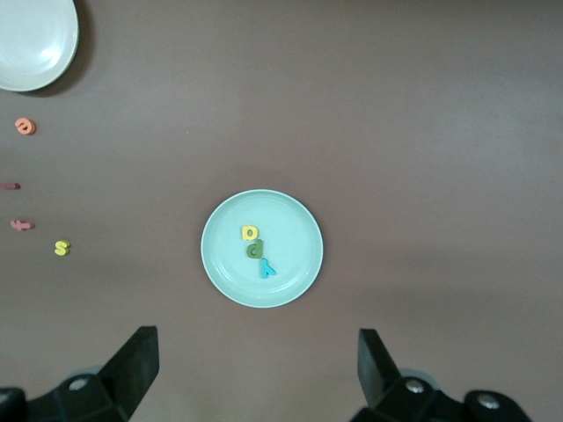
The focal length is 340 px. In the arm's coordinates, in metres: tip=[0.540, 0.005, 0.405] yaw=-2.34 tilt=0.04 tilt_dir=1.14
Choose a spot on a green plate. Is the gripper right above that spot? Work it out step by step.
Green plate: at (295, 230)
Where the gripper would land: (284, 216)
Error right in the image ≈ 0.017 m
Error up in the image ≈ -0.024 m
Image right, in the arm's axes = (cos(yaw), sin(yaw)) = (cos(-2.34), sin(-2.34)) = (-0.696, -0.718)
Image up, in the arm's axes = (-sin(yaw), cos(yaw)) = (0.718, -0.696)
Move = error right × image right + error up × image up = 0.017 × (-0.696, -0.718) + (-0.024) × (0.718, -0.696) = (-0.029, 0.004) m
Target = tip + move = (0.540, 0.005) + (-0.029, 0.004) = (0.511, 0.009) m
Distance to move = √((-0.029)² + 0.004²) = 0.029 m
Lined up (within 0.02 m)? 0.029 ≥ 0.02, so no
